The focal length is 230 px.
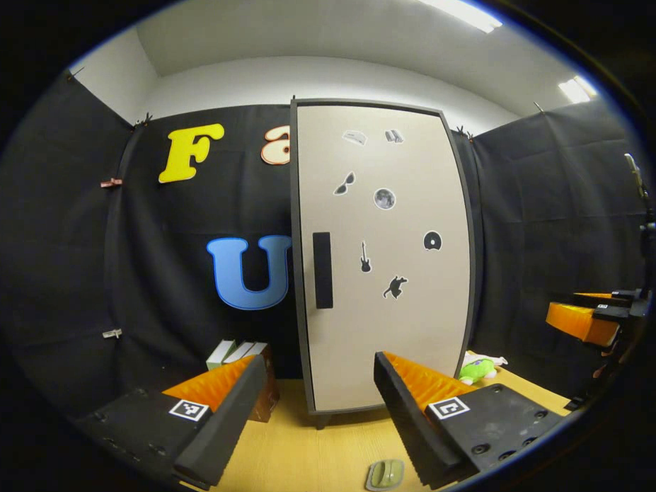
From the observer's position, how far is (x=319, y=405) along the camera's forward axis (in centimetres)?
40.1

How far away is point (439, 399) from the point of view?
7.4 cm

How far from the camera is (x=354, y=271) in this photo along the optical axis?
40.6cm

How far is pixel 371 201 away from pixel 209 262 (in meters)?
0.670

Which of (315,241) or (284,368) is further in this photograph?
(284,368)

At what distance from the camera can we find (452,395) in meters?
0.076

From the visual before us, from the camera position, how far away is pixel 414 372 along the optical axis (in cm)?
10.9

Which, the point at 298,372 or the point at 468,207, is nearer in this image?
the point at 468,207

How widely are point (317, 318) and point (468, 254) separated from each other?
35.4 centimetres

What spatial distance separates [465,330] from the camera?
0.424 meters

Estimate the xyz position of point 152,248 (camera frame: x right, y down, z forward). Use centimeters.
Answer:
(-69.1, 0.7, 70.1)

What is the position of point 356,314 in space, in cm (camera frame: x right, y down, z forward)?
(5.4, 14.6, 40.5)

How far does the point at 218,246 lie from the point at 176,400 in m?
0.813

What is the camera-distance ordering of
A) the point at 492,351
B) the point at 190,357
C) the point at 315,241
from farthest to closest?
1. the point at 492,351
2. the point at 190,357
3. the point at 315,241

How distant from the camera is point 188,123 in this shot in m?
0.778

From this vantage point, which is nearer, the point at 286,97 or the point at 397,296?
the point at 397,296

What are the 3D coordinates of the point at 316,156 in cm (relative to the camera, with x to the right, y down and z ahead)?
(-2.0, -20.1, 41.3)

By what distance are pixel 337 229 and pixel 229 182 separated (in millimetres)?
634

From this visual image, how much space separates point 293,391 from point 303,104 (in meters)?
0.980

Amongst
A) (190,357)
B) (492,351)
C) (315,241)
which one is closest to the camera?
(315,241)

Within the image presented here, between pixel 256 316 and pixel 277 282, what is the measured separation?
0.585 ft

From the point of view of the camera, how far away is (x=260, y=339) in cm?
79.6

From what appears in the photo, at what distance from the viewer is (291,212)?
40.7cm
